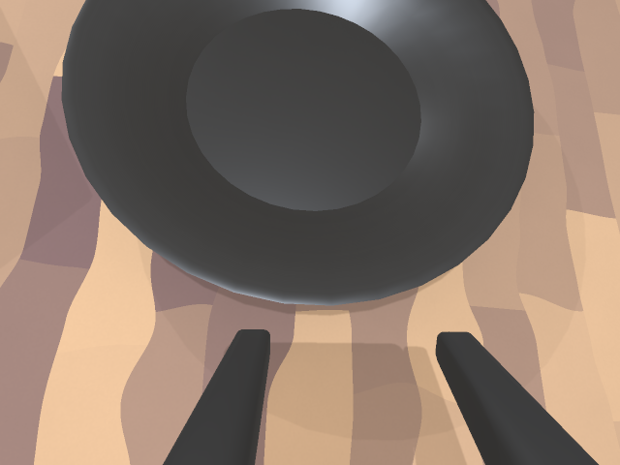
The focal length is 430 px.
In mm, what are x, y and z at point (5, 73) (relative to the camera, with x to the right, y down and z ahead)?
(-98, -51, 138)

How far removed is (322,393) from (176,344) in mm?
42

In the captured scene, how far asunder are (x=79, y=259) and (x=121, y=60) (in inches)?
2.37

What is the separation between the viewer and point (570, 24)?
0.179 meters

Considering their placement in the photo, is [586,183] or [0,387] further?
[586,183]

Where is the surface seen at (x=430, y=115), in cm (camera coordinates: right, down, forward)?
(4.1, -4.0, 14.8)

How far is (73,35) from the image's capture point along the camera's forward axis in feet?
0.407

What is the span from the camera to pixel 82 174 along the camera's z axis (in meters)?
0.131

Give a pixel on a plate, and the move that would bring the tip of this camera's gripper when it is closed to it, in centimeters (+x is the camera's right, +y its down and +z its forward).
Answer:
(301, 137), offset (-1.2, -5.4, 5.2)

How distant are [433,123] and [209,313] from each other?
9.5cm

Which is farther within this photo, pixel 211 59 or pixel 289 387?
pixel 211 59

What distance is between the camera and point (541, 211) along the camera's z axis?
0.148 m

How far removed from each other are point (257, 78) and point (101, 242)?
72 mm

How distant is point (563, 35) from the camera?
0.177 metres

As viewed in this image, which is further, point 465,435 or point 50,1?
point 50,1

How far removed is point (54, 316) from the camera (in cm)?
11.7

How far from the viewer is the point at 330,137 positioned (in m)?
0.142

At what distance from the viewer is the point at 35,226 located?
124mm
